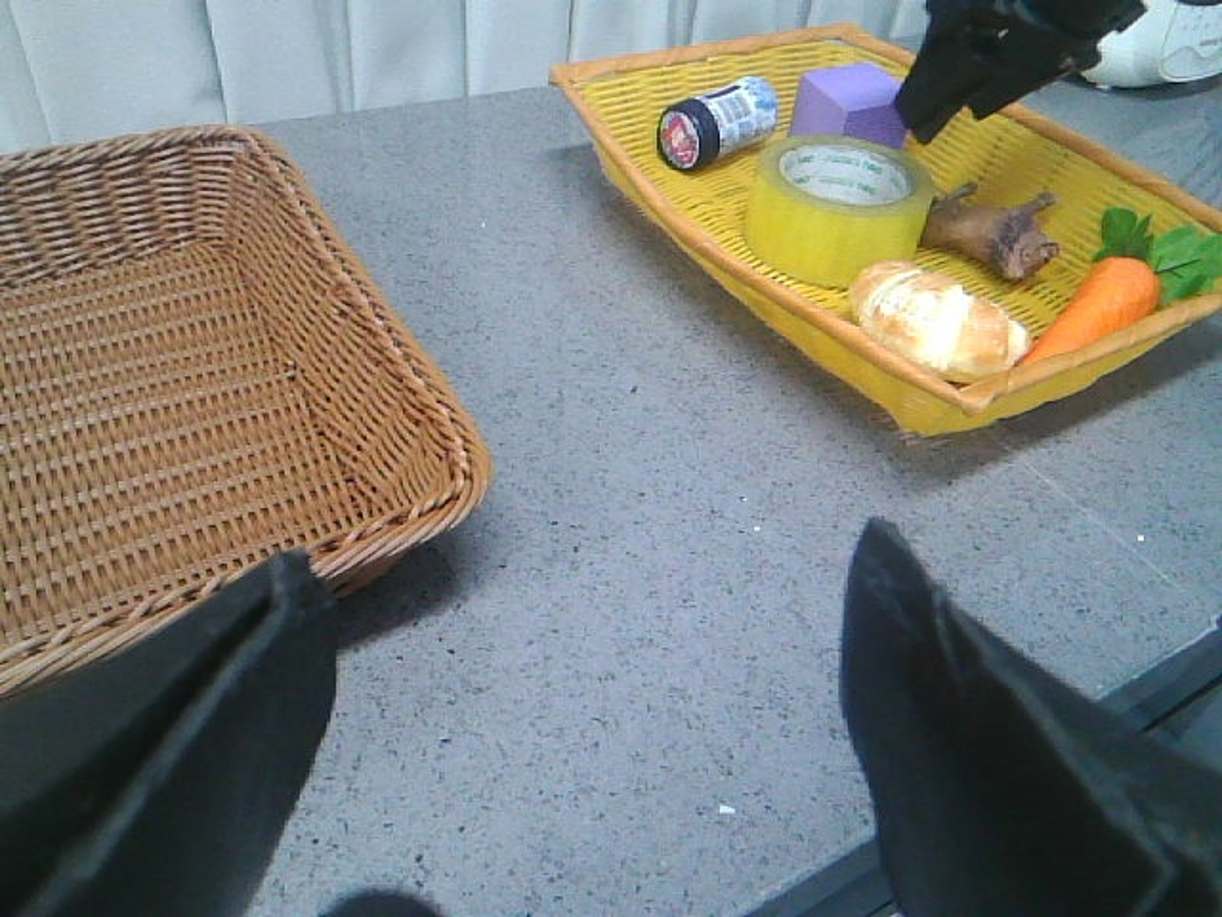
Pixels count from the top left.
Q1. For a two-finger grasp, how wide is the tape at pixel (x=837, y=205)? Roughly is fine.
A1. 10 centimetres

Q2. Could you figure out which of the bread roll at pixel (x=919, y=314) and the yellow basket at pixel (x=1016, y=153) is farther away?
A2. The yellow basket

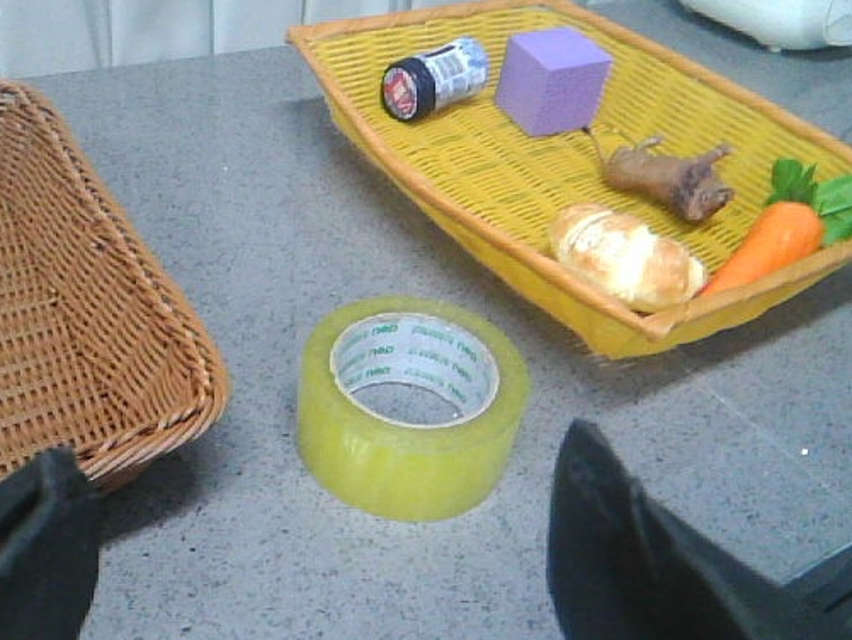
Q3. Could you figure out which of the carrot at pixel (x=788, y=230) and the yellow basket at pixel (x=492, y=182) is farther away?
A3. The yellow basket

